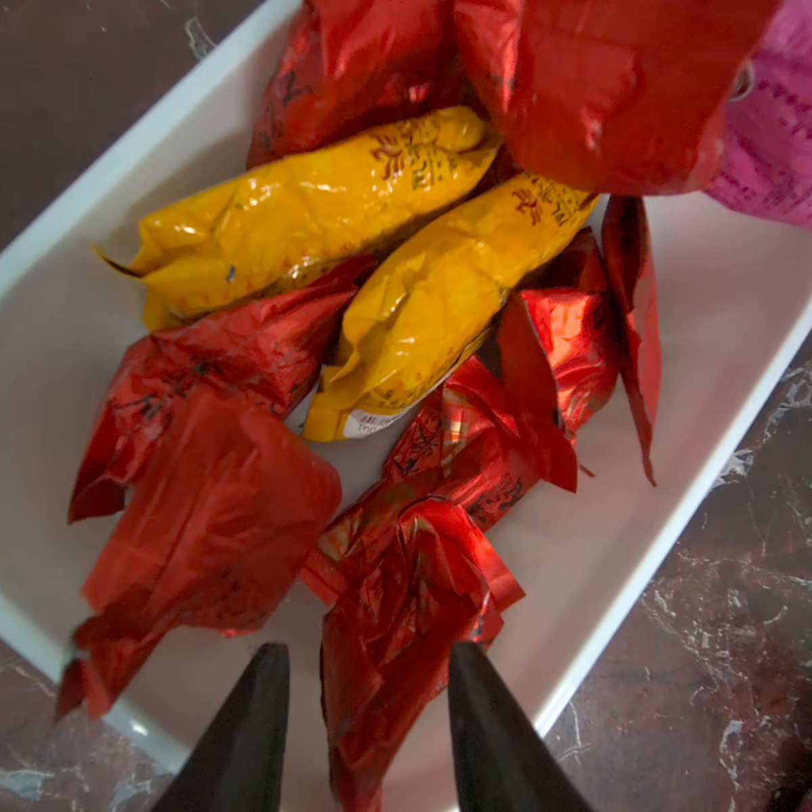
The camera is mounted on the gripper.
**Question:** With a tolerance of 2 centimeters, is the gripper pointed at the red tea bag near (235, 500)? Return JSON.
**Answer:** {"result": false}

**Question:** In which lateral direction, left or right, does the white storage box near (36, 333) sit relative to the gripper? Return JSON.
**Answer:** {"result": "left"}

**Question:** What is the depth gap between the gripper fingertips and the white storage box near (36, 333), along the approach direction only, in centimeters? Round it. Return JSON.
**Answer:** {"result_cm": 4}

